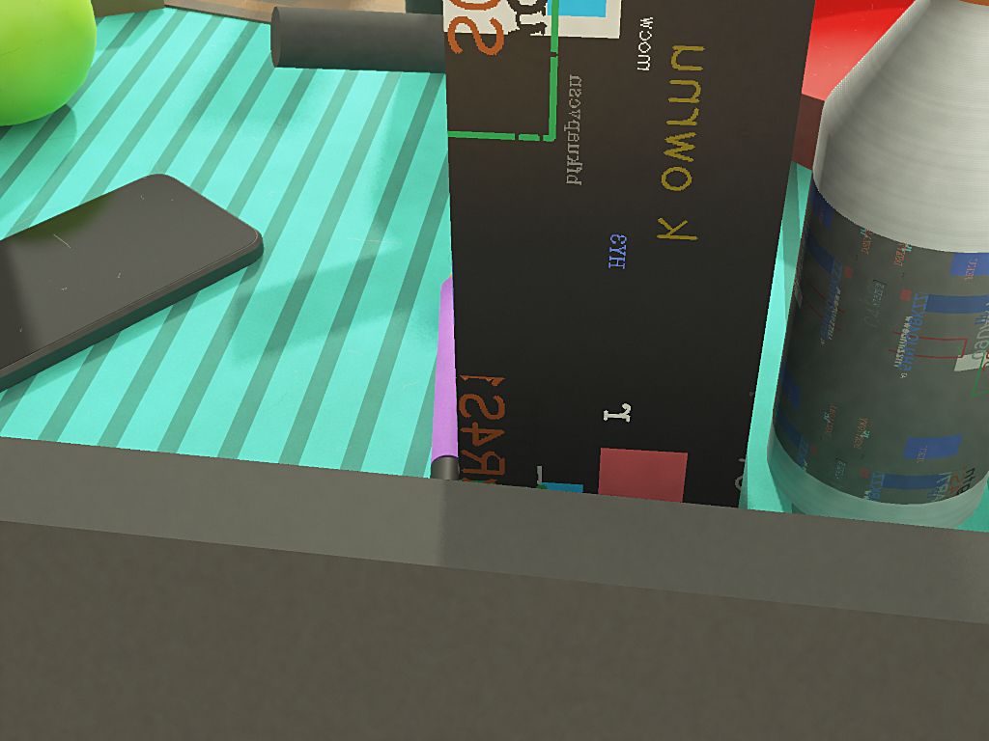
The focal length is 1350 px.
closest to lens, the spot at pixel (x=677, y=220) or the spot at pixel (x=978, y=367): The spot at pixel (x=677, y=220).
extra camera distance the spot at pixel (x=99, y=49) compared to the spot at pixel (x=271, y=548): 40.5cm.
the spot at pixel (x=164, y=83) depth beyond the spot at pixel (x=485, y=401): 32.4cm.
distance from camera to the spot at pixel (x=296, y=31): 48.1cm.
